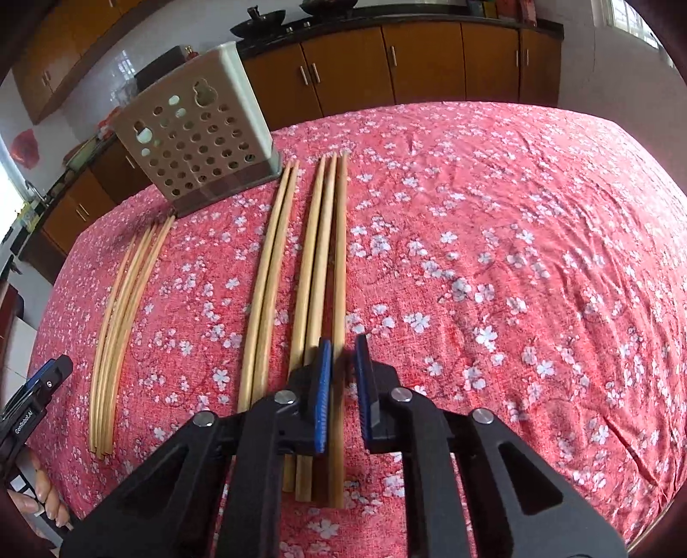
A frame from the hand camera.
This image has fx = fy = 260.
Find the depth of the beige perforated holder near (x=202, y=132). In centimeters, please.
18.4 cm
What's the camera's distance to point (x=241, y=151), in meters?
0.212 m
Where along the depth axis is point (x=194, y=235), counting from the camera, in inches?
8.8 in
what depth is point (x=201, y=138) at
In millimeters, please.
188 mm
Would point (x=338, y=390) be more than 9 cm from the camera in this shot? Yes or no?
yes
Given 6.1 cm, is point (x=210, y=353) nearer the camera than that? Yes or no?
no
